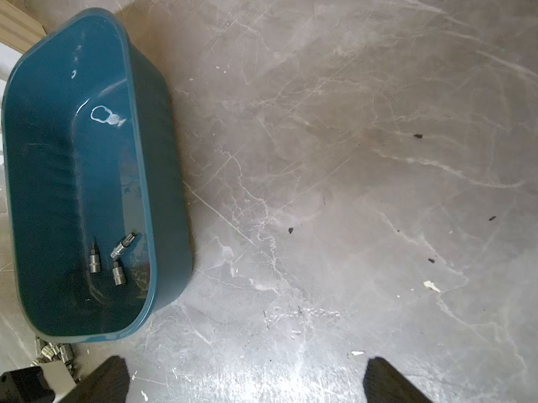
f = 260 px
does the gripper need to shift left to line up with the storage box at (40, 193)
Yes.

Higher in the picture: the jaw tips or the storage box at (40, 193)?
The storage box at (40, 193).

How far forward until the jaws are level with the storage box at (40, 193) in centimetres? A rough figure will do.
19 centimetres.

